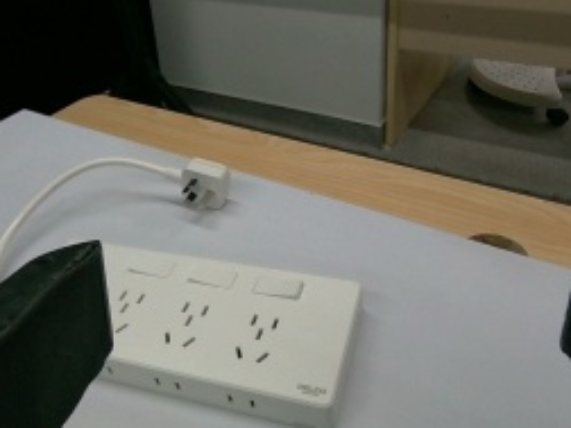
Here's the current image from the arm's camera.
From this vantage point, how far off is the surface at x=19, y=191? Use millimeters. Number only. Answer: 464
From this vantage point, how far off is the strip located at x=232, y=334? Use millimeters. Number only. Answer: 277
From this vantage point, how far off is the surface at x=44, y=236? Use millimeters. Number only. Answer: 405
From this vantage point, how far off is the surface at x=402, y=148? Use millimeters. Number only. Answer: 1603
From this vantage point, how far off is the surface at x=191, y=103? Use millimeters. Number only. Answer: 1927
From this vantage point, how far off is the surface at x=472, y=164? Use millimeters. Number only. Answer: 1490
